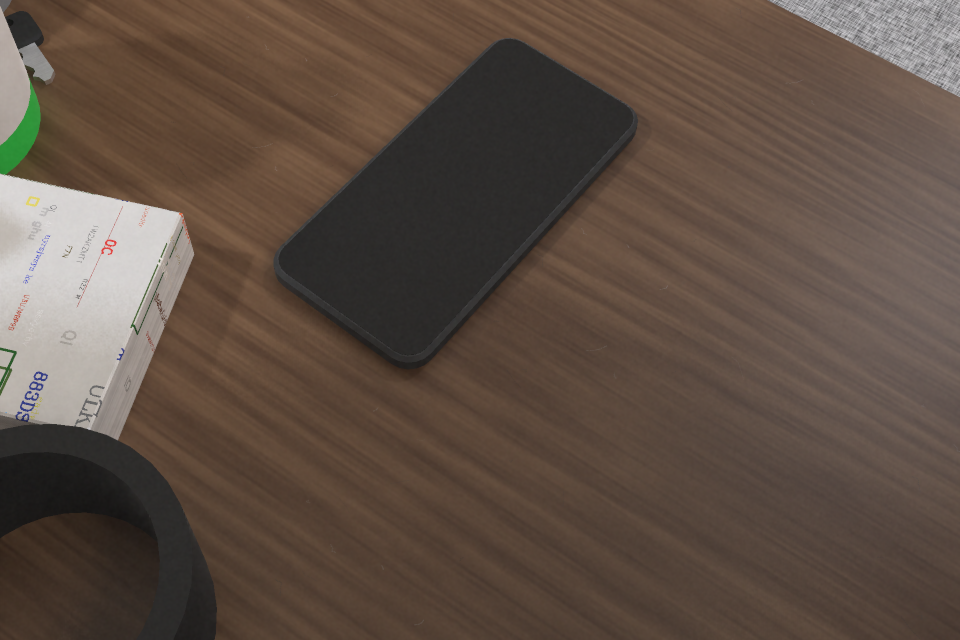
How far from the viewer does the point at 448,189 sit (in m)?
0.47

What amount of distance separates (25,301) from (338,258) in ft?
0.35

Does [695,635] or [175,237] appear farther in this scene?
[175,237]

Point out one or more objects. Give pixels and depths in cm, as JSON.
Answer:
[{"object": "key", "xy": [29, 45], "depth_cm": 50.6}]

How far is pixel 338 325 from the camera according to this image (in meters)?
0.45

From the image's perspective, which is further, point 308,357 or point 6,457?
point 308,357

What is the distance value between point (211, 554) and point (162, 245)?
10.6 centimetres

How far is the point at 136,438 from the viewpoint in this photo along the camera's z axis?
1.399 ft

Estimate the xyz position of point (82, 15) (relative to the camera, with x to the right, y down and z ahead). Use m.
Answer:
(-0.162, -0.124, 0.519)

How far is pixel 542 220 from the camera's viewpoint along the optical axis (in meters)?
0.47

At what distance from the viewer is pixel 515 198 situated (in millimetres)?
471

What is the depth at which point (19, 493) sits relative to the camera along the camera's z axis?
39.2cm

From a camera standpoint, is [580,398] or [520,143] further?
[520,143]

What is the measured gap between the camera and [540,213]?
0.47 meters

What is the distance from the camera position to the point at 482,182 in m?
0.47

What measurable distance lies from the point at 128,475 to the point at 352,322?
0.340 feet

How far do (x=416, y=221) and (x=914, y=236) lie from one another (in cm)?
18.8

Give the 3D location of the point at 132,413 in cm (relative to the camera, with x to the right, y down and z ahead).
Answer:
(-11.8, 3.2, 43.1)
